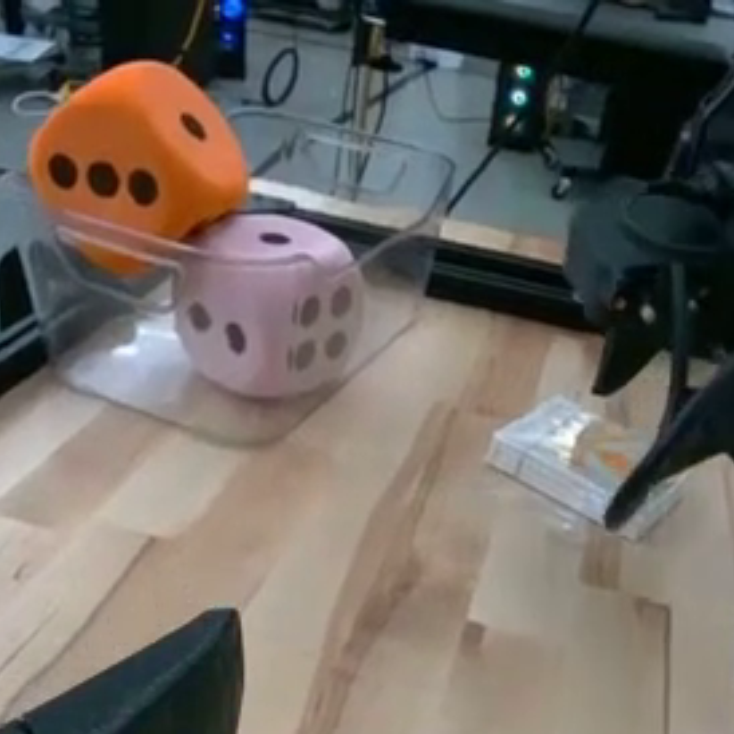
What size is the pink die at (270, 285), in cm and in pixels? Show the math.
Real size ≈ 10.3 cm
Opposite edges: (270, 215), (270, 397)
Apparent size = 397 - 215 = 182 px
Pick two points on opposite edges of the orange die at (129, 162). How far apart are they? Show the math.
Real size ≈ 10.5 cm
Opposite edges: (47, 208), (220, 112)
Apparent size = sqrt((220 - 47)^2 + (208 - 112)^2) = 198 px
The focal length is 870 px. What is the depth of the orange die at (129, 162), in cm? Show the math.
Depth = focal length * real size / apparent size = 870 * 10.5 / 198 = 46.1 cm
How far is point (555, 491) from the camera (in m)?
0.459
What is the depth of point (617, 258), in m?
0.348
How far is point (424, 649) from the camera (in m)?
0.354
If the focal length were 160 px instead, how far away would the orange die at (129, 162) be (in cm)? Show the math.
Depth = focal length * real size / apparent size = 160 * 10.5 / 198 = 8.5 cm
